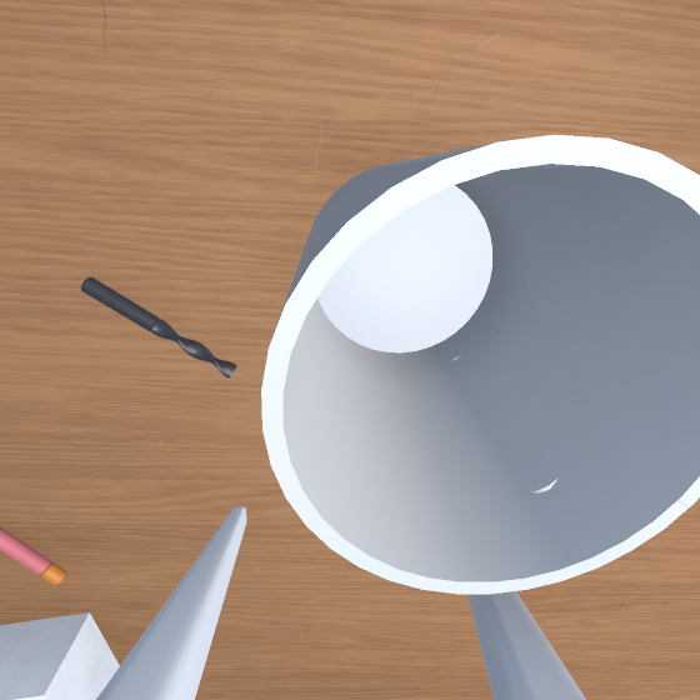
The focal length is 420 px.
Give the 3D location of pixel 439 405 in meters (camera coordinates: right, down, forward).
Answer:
(0.028, 0.017, 0.131)

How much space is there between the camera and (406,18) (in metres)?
0.132

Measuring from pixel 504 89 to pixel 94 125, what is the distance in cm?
13.6

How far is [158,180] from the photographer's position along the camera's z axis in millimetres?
146

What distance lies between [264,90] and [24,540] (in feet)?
0.750

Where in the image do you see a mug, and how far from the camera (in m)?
(493, 364), 0.135 m

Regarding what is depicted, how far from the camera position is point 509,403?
11.7 centimetres

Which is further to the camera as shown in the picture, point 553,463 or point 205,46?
point 205,46

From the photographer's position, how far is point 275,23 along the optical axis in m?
0.131

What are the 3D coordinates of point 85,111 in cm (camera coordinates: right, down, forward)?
(-8.6, -7.7, 13.8)

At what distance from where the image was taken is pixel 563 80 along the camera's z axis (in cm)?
14.0

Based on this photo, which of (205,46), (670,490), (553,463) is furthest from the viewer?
(205,46)

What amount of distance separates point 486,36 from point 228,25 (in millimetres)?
81

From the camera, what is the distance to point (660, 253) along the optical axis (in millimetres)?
68

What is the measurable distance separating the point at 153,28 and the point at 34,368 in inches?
5.19

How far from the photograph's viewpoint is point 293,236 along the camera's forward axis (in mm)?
156

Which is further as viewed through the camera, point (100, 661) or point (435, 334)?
point (100, 661)

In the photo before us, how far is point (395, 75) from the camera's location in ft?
0.451
